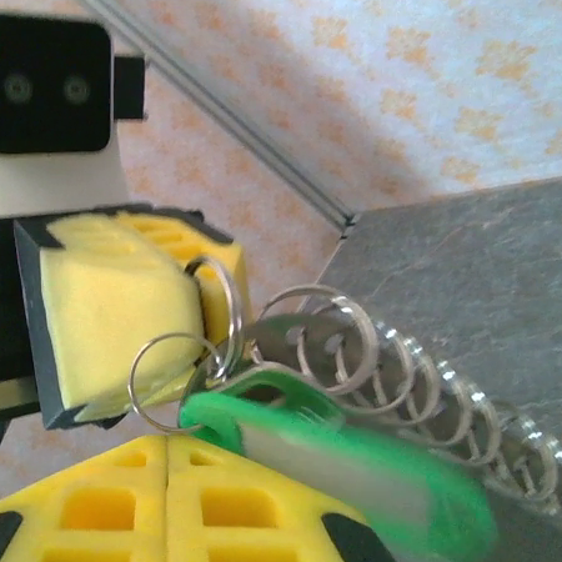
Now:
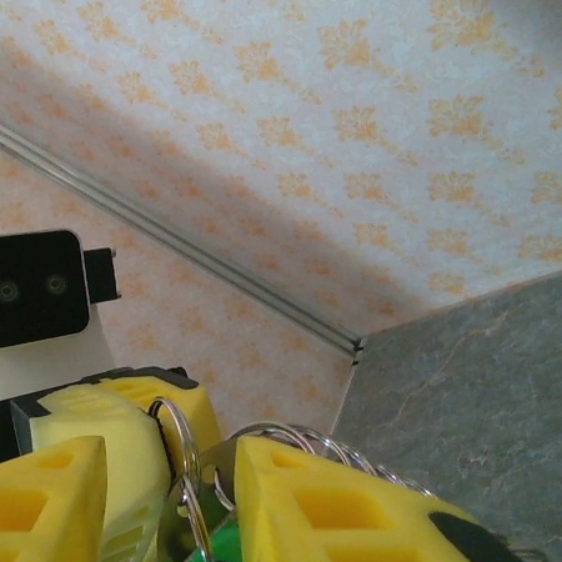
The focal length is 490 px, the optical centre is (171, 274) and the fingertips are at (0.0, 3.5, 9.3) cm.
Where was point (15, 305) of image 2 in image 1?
[25, 107]
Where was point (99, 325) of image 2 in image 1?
[117, 148]
